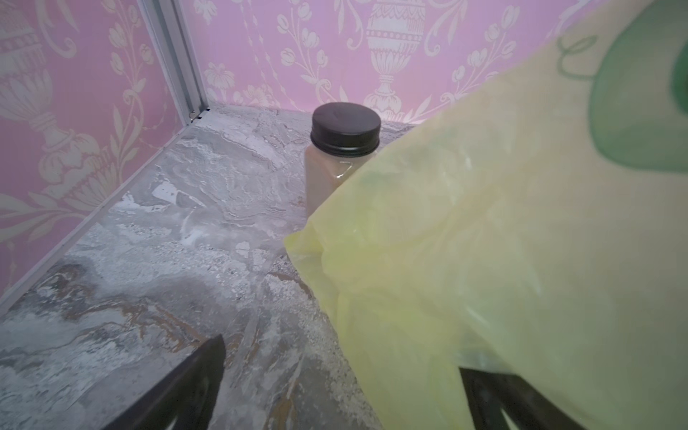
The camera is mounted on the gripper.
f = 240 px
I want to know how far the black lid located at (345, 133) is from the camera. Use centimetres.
approx. 13.7cm
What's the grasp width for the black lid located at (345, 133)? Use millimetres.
approx. 40mm
